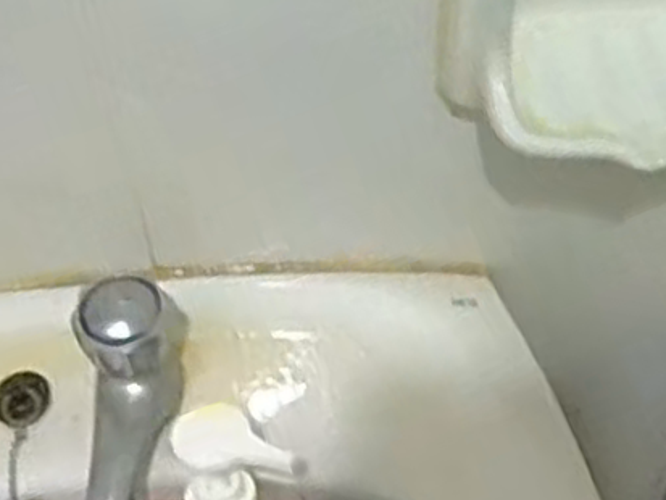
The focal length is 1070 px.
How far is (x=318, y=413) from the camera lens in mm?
553

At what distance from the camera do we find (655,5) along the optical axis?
18.38 inches

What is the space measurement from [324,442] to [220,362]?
0.072m

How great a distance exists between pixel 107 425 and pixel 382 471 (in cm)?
13.6

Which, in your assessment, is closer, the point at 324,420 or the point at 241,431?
the point at 241,431

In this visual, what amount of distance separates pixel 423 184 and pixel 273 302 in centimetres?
16.7

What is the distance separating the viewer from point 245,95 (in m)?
0.681

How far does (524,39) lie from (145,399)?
25.3 centimetres

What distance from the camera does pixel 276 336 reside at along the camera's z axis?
1.905 ft

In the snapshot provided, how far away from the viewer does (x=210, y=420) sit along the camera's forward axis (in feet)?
1.484

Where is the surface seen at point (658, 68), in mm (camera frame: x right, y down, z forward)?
(145, -81, 470)

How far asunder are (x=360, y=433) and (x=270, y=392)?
0.052 m

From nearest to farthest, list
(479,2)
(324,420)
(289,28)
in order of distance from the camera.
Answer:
(479,2) < (324,420) < (289,28)

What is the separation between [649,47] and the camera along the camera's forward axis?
470mm

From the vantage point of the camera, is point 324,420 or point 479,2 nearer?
point 479,2

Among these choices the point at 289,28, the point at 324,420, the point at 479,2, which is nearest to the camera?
the point at 479,2

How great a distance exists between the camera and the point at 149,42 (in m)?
0.656

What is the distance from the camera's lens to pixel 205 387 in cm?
56.1

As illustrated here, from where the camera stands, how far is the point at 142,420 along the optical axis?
0.528m

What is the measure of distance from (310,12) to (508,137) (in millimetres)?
263

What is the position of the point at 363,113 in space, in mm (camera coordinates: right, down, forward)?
(20, -90, 697)

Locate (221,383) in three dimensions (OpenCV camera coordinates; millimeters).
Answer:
(-58, 68, 563)

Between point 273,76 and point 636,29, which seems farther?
point 273,76
